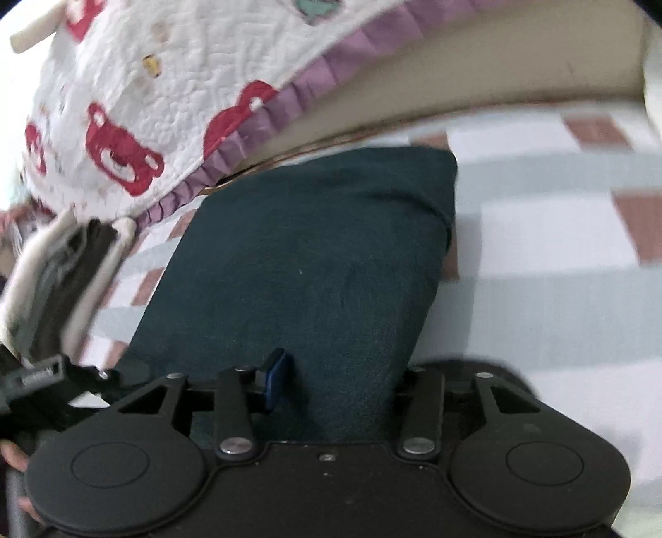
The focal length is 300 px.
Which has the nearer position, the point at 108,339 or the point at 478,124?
the point at 478,124

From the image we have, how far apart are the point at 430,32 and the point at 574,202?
0.774ft

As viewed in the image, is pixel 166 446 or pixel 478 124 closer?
pixel 166 446

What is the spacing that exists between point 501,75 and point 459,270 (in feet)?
0.896

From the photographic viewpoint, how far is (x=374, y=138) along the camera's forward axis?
0.353 m

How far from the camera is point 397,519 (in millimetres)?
38

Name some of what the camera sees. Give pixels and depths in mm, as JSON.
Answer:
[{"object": "white quilt", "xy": [166, 83], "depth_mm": 364}]

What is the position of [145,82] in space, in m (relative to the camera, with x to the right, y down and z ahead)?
(-0.299, -0.335, 0.362)

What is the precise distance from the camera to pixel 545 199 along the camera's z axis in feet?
0.609

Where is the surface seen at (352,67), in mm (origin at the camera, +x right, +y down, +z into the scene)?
(32, -252, 292)

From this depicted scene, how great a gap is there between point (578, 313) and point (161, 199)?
70.4 cm

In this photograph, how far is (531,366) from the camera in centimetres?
13.5

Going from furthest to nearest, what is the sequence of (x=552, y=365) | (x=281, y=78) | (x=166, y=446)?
(x=281, y=78) > (x=552, y=365) > (x=166, y=446)

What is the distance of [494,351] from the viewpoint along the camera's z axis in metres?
0.152

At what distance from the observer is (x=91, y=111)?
0.417 metres

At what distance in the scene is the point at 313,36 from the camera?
27.5 centimetres

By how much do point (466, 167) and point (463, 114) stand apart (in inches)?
4.39

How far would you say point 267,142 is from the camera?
433mm
